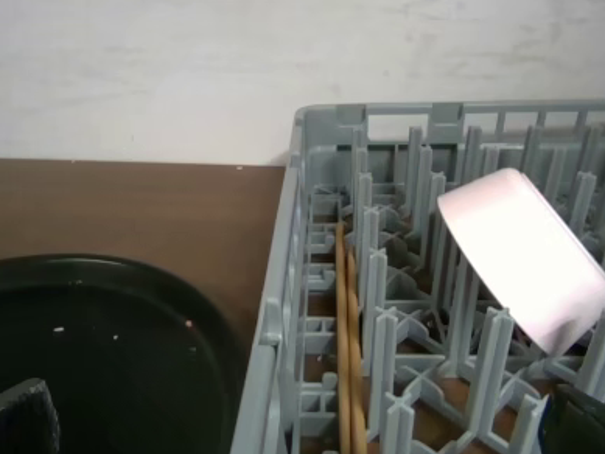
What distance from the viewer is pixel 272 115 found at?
61.8cm

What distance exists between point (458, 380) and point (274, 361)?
0.157 meters

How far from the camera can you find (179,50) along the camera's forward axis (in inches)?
23.44

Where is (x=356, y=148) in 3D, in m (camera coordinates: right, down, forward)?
(0.054, -0.079, 0.507)

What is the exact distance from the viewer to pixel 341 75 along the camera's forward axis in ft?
1.914

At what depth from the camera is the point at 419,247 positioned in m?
0.443

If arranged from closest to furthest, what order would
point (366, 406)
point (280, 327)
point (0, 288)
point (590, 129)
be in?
point (280, 327)
point (366, 406)
point (0, 288)
point (590, 129)

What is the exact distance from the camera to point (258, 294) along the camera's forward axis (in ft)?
1.359

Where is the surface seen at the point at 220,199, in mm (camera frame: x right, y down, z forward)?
(-94, -31, 572)

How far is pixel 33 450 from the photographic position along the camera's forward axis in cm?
8.7

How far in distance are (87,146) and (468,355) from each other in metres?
0.565

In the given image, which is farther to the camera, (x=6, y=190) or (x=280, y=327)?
(x=6, y=190)

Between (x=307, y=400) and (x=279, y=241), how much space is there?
93 millimetres

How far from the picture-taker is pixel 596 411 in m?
0.082

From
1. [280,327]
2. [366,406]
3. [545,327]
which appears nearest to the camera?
[280,327]

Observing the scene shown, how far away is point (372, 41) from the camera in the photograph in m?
0.561

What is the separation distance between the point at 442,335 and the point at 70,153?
56.4 cm

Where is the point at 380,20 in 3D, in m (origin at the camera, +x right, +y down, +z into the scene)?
(0.085, -0.225, 0.550)

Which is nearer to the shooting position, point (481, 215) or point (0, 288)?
point (481, 215)

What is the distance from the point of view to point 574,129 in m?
0.523

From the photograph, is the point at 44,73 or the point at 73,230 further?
the point at 44,73

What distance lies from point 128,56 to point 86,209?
0.643ft

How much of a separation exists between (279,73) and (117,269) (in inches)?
12.24
